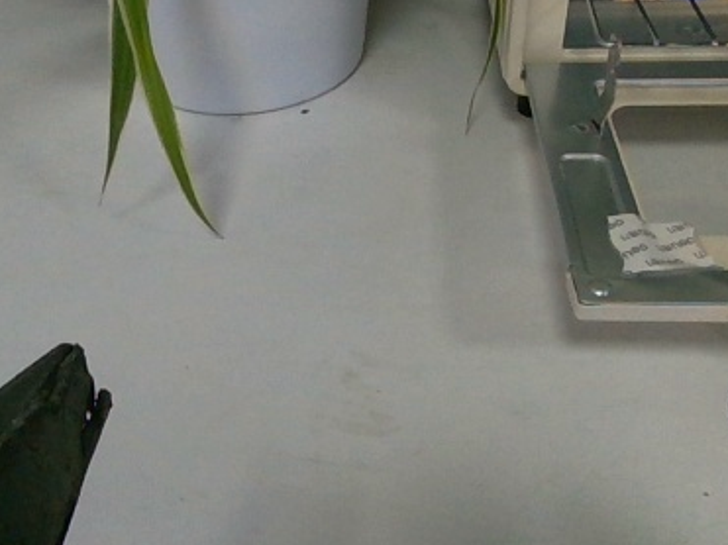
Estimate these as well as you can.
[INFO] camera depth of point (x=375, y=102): 43.4 centimeters
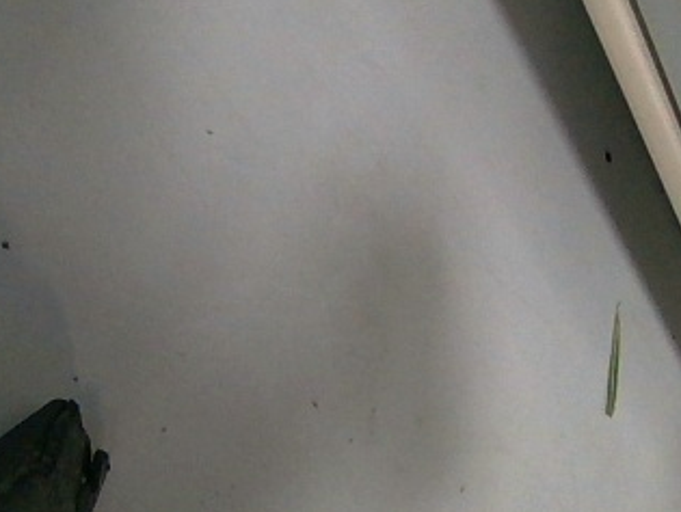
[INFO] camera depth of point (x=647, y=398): 25.8 centimeters
